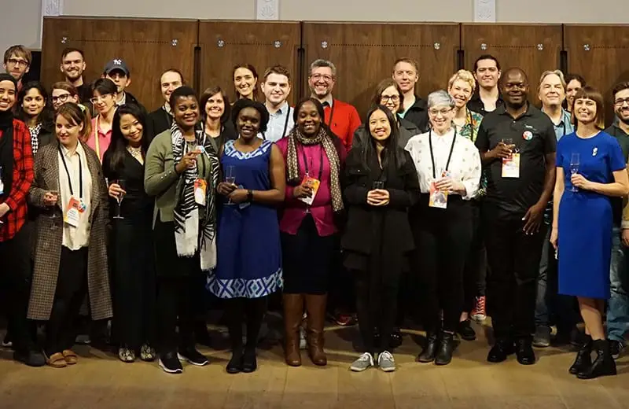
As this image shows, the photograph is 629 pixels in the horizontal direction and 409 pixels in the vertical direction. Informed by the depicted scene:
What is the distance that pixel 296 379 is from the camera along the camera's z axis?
3.46 metres

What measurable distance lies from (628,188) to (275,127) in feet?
6.34

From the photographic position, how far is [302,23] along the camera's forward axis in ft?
18.3

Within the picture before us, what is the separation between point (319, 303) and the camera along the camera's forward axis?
12.1ft

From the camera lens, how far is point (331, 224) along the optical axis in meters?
3.67

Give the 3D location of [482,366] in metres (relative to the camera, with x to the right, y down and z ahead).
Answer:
(0.87, 0.84, 3.67)

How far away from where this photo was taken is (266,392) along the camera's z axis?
327cm

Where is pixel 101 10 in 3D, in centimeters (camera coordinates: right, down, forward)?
(-192, -174, 637)

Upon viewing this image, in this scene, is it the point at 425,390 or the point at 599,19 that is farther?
the point at 599,19

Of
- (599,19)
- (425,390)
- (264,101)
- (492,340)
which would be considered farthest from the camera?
(599,19)

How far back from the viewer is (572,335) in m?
4.17

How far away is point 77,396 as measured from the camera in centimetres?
320

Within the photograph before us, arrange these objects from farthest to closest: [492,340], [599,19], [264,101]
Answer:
[599,19]
[264,101]
[492,340]

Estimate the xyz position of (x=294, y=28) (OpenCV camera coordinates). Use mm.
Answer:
(-158, -1382, 5578)

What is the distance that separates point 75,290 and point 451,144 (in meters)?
2.08

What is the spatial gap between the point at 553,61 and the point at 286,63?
208 cm

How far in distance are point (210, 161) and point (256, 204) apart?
32 centimetres

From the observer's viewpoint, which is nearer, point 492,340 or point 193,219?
point 193,219

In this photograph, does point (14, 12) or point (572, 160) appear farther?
point (14, 12)

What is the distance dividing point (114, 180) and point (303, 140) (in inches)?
39.7

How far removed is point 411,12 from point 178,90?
343cm

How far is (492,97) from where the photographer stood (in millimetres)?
4562

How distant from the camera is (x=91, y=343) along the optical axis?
4.00 meters
